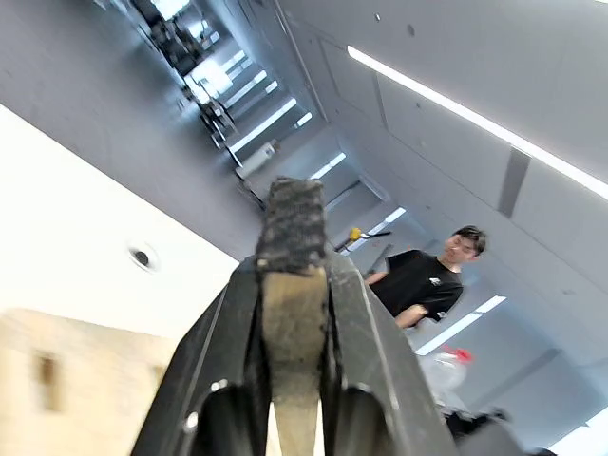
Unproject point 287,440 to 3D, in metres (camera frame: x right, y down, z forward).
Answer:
(-0.005, 0.060, 0.088)

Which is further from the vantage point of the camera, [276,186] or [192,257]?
[192,257]

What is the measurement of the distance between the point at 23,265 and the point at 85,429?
0.144m

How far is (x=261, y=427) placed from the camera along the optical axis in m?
0.061

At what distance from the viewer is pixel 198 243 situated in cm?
53.8

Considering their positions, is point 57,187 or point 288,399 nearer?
point 288,399

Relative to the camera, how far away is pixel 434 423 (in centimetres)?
4.9

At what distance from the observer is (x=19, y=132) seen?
0.310 m

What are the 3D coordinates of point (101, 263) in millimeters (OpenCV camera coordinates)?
(-212, 22, 302)

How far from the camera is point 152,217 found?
456 mm

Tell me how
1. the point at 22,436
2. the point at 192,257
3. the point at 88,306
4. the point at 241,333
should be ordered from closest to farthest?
the point at 241,333
the point at 22,436
the point at 88,306
the point at 192,257

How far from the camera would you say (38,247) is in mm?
250

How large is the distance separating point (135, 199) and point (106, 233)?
0.401 ft

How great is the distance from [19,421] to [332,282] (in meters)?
0.211

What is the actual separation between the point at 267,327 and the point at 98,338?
0.218m

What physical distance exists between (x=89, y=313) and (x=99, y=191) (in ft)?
0.634

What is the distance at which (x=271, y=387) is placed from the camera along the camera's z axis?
0.231 ft

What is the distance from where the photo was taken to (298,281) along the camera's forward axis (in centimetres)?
5.8

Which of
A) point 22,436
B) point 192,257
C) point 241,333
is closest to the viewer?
point 241,333

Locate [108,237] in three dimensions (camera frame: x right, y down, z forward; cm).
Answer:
(-22.8, -0.7, 33.9)

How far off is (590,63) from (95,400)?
254.1 centimetres

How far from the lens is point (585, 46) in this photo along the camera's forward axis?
5.155 feet

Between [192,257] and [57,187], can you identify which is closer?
[57,187]
